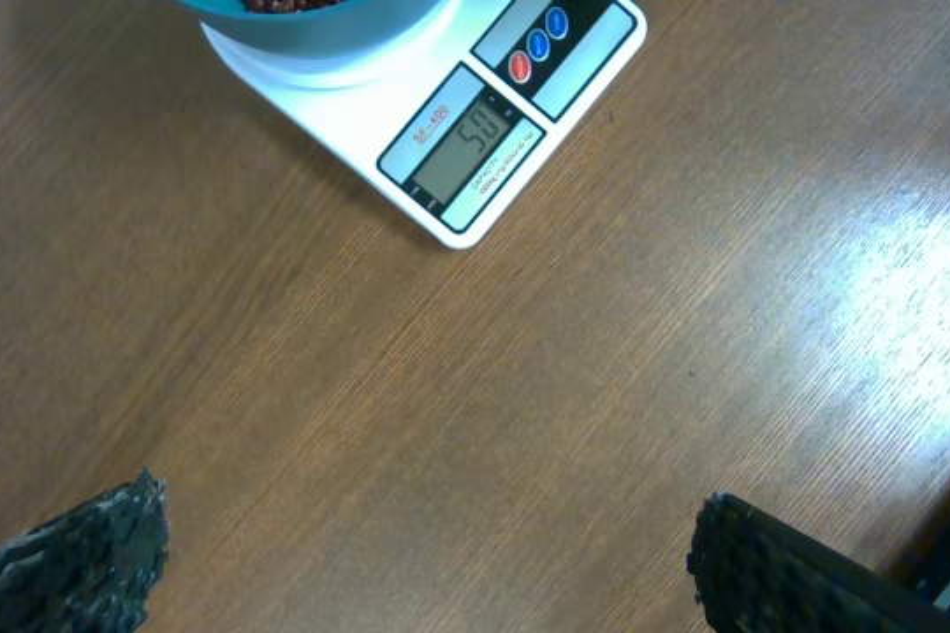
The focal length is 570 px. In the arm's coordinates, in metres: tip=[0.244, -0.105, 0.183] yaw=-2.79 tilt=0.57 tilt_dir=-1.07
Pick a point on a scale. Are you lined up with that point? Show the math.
Scale: at (447, 108)
Spot straight below the gripper: (472, 424)
Gap right in the picture ≈ -0.012 m
Gap up in the picture ≈ 0.156 m
Picture right, in the arm's axes = (cos(yaw), sin(yaw)) = (cos(-2.79), sin(-2.79)) = (-0.939, -0.344)
Picture up, in the arm's axes = (-sin(yaw), cos(yaw)) = (0.344, -0.939)
Move = gap right × picture right + gap up × picture up = -0.012 × (-0.939, -0.344) + 0.156 × (0.344, -0.939) = (0.065, -0.142) m
Goal = tip + move = (0.244, -0.105) + (0.065, -0.142) = (0.309, -0.247) m
Length of the move = √(0.065² + (-0.142)²) = 0.156 m
Lined up (within 0.02 m)? 0.156 ≥ 0.02, so no
